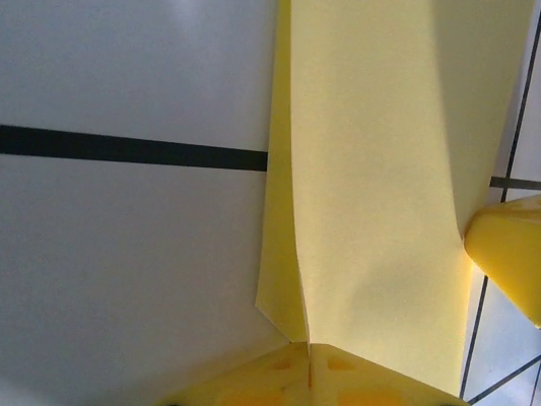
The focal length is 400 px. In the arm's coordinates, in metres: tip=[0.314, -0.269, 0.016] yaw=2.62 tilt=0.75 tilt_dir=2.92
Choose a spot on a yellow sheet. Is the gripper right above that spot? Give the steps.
Yellow sheet: pixel (406, 57)
Spot straight below the gripper: (289, 350)
Error right in the picture ≈ 0.038 m
Error up in the picture ≈ 0.070 m
Picture right, in the arm's axes = (cos(yaw), sin(yaw)) = (cos(2.62), sin(2.62)) = (-0.867, 0.498)
Picture up, in the arm's axes = (-sin(yaw), cos(yaw)) = (-0.498, -0.867)
Move = error right * picture right + error up * picture up = 0.038 * (-0.867, 0.498) + 0.070 * (-0.498, -0.867) = (-0.068, -0.042) m
Goal = tip + move = (0.314, -0.269) + (-0.068, -0.042) = (0.246, -0.311) m
Length of the move = sqrt((-0.068)^2 + (-0.042)^2) = 0.080 m
Lined up (within 0.02 m)? 0.080 >= 0.02, so no
